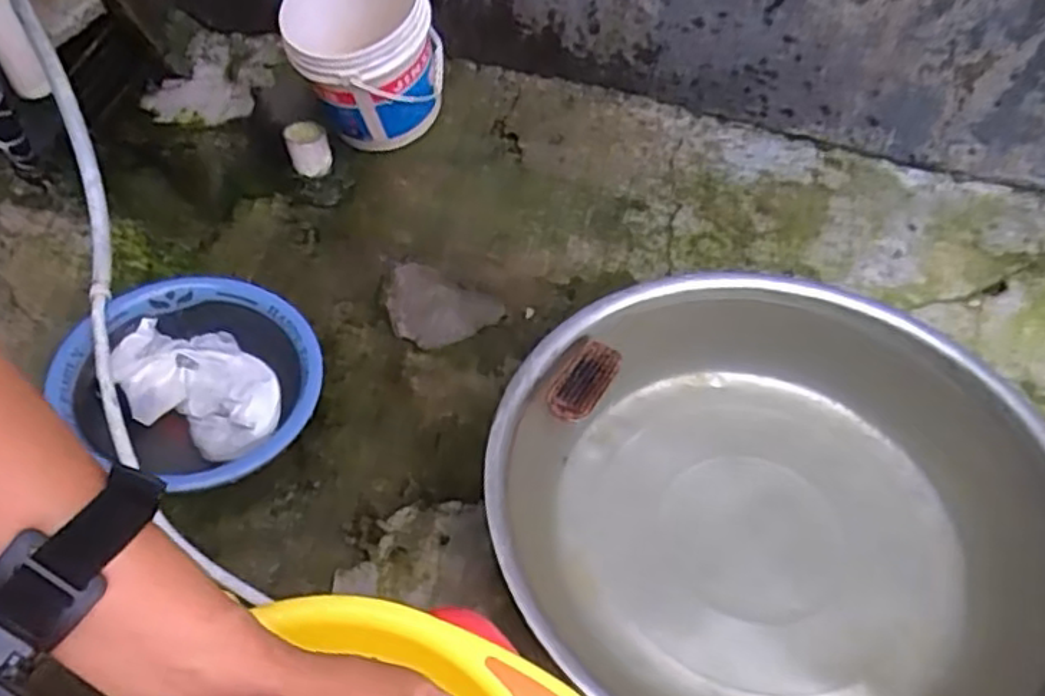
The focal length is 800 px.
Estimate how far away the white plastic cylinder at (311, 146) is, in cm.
151.8
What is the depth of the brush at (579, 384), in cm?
105.1
